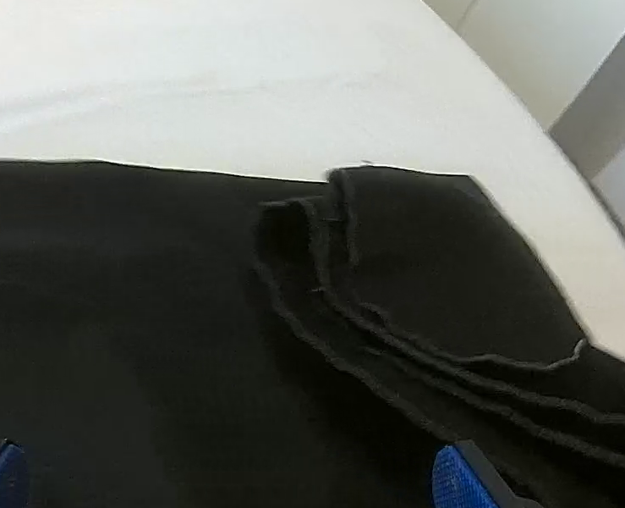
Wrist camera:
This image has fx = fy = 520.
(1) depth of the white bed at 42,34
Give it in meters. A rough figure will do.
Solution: 0.29
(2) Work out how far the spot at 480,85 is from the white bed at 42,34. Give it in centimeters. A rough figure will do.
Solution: 39
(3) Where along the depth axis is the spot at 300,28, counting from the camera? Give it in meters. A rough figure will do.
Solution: 0.41
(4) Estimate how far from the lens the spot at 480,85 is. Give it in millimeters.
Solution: 474
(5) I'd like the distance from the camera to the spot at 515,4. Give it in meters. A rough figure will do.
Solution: 1.10
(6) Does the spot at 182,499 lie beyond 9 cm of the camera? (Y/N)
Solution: Y.
